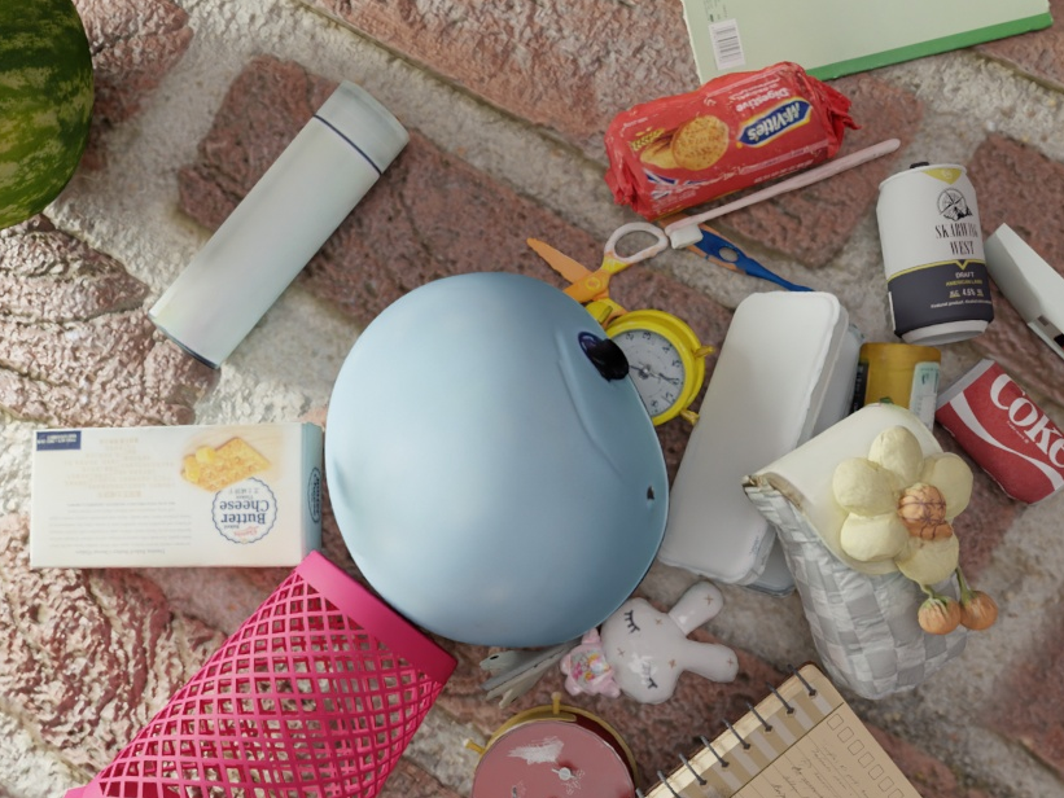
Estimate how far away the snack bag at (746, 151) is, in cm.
84.2
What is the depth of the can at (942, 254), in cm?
82.0
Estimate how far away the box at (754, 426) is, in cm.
84.0
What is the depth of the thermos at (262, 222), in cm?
88.2
